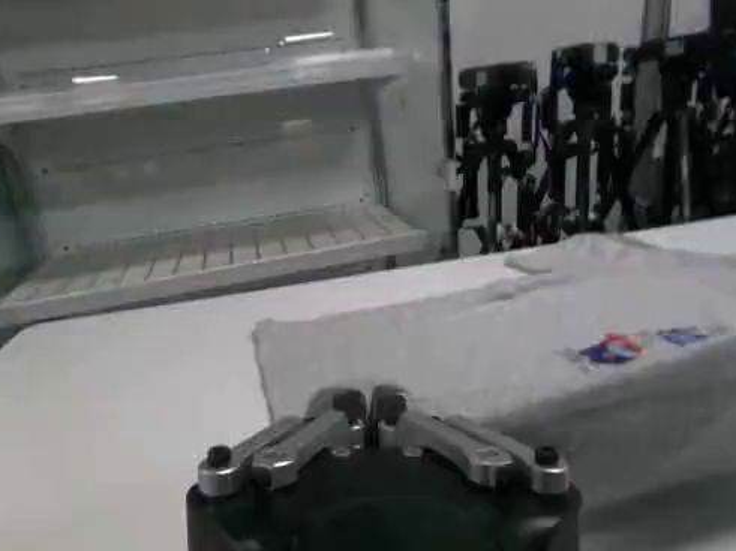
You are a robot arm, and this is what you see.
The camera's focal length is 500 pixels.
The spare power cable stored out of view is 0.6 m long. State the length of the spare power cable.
The spare power cable is 0.6 m long.
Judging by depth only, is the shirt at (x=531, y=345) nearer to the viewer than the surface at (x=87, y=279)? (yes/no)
Yes.
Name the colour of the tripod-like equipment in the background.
It is black.
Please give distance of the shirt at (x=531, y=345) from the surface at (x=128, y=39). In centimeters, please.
122.5
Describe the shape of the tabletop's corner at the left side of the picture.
The corner is rounded.
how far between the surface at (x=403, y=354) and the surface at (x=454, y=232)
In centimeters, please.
56.3
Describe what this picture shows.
A black and silver gripper points towards a grey cloth with a colourful print lying on a white table, with an empty shelf unit and black tripod-like equipment behind it.
